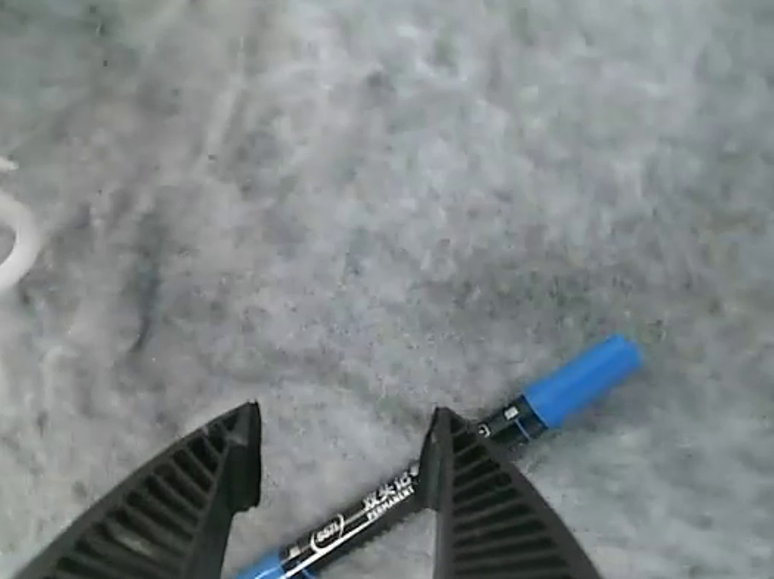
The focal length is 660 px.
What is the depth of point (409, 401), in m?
0.175
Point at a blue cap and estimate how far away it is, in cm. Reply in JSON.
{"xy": [559, 394], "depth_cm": 15.8}
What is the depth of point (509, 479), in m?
0.108
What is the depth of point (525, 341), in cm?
16.6
